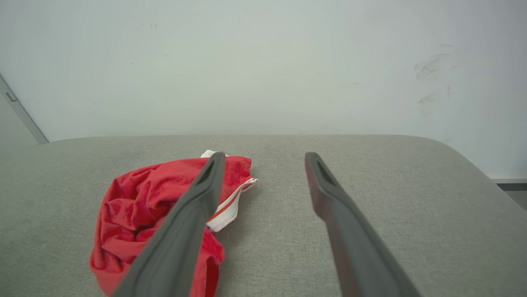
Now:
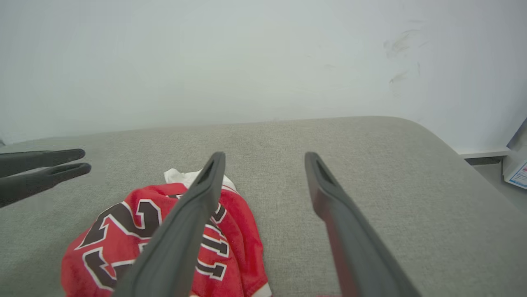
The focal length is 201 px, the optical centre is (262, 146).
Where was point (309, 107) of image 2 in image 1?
[336, 122]
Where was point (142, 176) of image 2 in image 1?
hidden
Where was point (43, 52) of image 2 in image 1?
[95, 59]
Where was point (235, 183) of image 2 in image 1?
[271, 191]
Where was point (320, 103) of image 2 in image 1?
[347, 120]
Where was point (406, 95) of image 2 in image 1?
[434, 116]
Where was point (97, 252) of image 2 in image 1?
hidden
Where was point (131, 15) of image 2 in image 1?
[178, 31]
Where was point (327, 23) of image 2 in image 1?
[359, 45]
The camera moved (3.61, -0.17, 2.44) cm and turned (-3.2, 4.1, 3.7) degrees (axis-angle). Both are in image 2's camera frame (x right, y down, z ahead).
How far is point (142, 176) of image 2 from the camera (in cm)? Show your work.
In image 1: hidden, so can't triangulate
Estimated depth ~ 31.7 cm
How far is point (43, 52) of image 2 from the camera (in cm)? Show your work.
In image 1: (95, 59)
Lens distortion: too large to triangulate
Estimated depth ~ 51.7 cm
